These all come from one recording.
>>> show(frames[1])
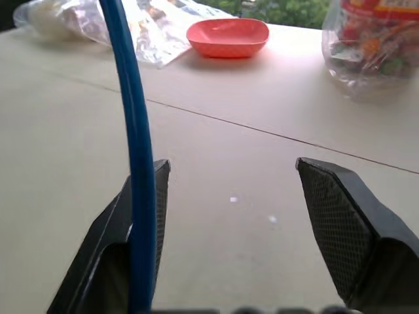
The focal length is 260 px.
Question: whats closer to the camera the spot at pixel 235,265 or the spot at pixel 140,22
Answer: the spot at pixel 235,265

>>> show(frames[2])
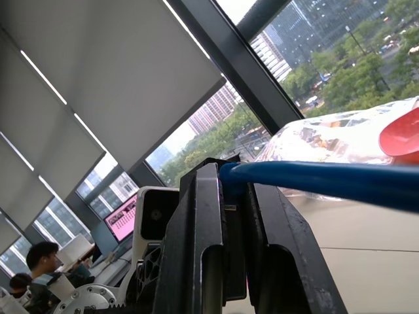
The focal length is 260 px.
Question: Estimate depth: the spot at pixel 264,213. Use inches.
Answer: about 2.6 in

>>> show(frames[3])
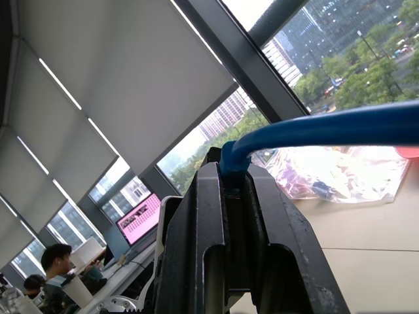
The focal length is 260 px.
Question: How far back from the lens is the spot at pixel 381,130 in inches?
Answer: about 1.7 in

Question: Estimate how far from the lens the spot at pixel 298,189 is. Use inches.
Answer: about 21.8 in

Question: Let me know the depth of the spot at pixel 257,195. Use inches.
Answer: about 2.8 in

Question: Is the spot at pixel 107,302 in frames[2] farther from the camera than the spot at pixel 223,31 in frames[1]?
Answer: no

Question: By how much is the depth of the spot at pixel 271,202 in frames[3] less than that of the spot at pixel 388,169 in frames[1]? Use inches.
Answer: 6.1 in

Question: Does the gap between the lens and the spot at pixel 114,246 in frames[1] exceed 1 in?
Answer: yes

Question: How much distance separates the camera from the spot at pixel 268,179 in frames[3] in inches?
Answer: about 3.1 in

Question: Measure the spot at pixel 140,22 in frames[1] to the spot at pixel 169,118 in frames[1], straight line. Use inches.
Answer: about 12.1 in

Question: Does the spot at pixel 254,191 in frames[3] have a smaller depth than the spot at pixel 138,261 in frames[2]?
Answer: yes

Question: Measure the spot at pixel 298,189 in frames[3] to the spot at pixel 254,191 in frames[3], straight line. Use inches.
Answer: about 20.3 in

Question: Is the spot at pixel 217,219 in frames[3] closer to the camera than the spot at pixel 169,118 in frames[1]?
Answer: yes

